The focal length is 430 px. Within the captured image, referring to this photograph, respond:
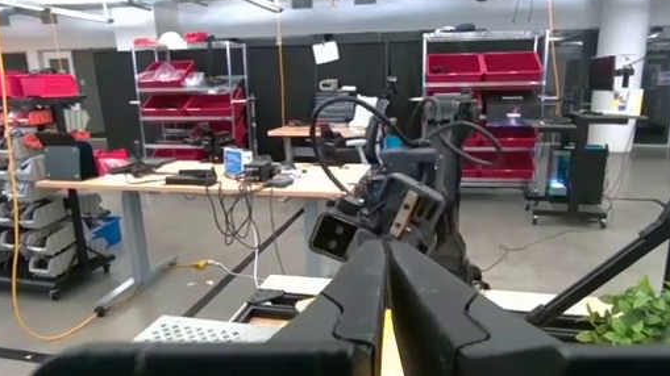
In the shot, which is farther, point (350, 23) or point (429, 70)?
point (350, 23)

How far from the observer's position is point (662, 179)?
15.330 feet

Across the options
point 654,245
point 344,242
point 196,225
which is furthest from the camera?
point 196,225

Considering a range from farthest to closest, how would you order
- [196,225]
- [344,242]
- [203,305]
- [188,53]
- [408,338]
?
1. [188,53]
2. [196,225]
3. [203,305]
4. [344,242]
5. [408,338]

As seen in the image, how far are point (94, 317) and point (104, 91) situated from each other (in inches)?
138.93

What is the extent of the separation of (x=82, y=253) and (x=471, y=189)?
3.670 m

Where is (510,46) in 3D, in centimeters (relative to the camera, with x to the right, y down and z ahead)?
(182.9, -147.8, 438.0)

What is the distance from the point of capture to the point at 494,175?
4377mm

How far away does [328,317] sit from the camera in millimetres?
67

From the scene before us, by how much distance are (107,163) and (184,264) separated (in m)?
0.996

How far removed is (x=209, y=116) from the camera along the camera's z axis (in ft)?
15.518

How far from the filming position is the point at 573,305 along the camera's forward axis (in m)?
0.686

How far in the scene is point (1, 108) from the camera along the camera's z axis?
2.468 meters

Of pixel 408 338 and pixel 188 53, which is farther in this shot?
pixel 188 53

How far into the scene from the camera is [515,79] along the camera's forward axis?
13.670 feet

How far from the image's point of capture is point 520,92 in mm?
4207

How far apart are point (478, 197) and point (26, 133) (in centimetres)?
395.1

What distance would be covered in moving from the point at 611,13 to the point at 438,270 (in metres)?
5.805

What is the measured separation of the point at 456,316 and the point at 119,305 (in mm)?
2948

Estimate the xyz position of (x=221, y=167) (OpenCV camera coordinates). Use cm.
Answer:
(-67.1, -12.1, 255.6)

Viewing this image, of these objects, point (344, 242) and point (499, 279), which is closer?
point (344, 242)

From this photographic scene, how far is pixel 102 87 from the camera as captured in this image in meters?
5.125

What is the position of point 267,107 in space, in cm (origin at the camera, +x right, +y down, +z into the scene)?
(-78.1, -94.5, 501.0)
